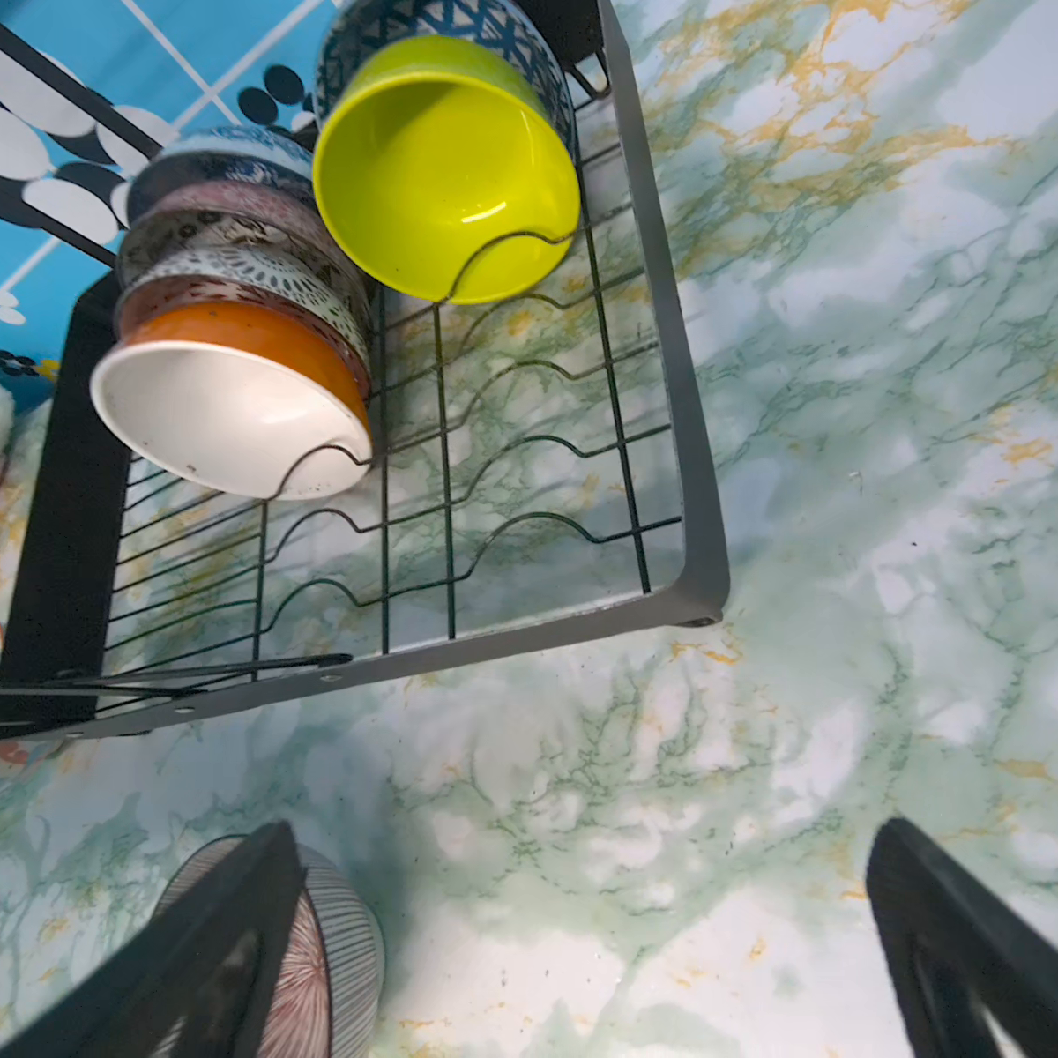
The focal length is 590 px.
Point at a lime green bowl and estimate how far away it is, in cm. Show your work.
Position in the image: (446, 166)
Opposite edges: (359, 265), (533, 92)
Apparent size = √((533 - 359)² + (265 - 92)²) = 245 px
Actual size ≈ 11.0 cm
Distance = focal length × actual size / apparent size = 590 × 11.0 / 245 = 26.5 cm
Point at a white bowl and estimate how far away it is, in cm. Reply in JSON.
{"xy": [227, 416], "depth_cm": 32.3}
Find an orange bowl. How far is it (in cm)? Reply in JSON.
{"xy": [256, 334], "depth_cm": 24.8}
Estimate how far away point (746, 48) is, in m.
0.297
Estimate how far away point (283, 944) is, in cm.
8.5
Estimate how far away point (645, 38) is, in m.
0.330
